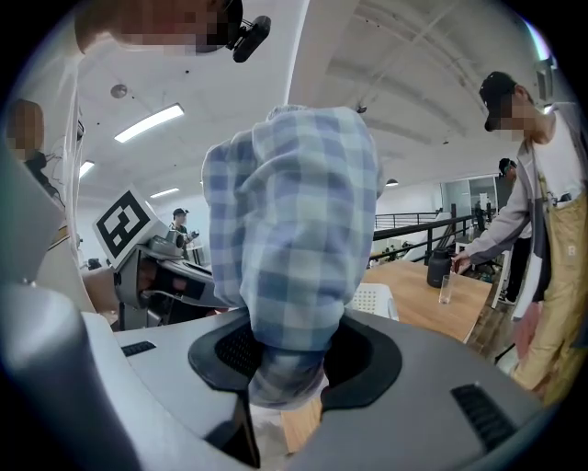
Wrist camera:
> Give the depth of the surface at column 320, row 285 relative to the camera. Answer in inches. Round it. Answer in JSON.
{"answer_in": 3}
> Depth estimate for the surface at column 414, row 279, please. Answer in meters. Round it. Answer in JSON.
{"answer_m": 0.71}
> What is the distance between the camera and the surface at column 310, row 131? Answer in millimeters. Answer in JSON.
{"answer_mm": 76}
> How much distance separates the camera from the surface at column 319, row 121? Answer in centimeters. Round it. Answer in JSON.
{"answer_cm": 8}
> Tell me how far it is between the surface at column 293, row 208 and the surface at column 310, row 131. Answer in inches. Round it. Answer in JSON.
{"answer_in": 2}
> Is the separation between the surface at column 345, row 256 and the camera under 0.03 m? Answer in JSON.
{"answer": false}
